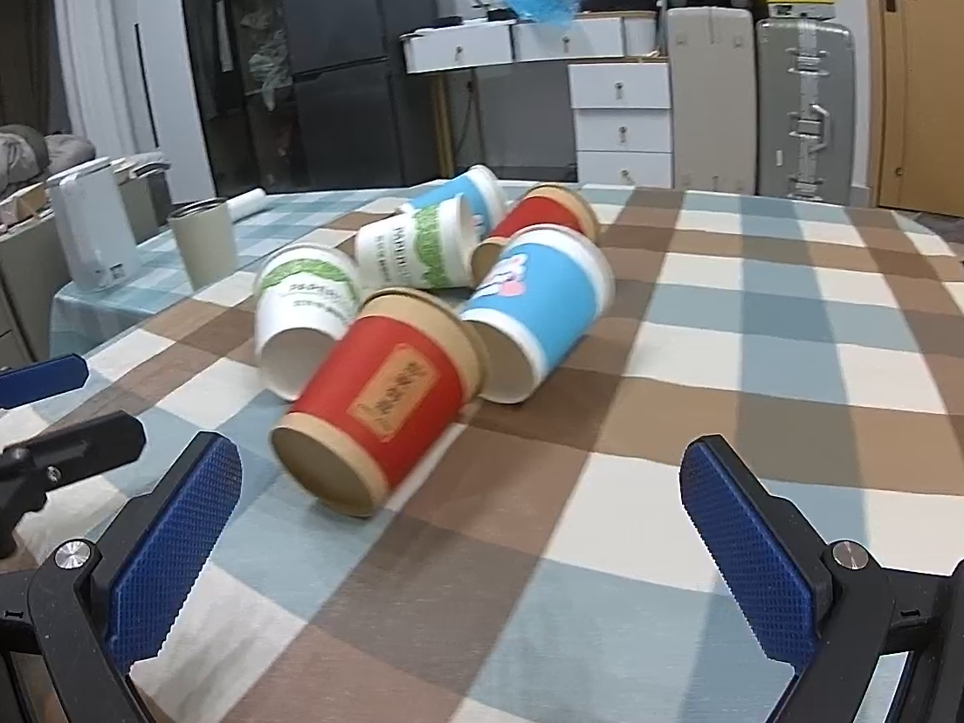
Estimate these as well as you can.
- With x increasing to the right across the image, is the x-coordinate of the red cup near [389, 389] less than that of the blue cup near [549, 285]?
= yes
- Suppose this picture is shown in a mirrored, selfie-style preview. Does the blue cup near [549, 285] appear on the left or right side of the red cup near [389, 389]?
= left
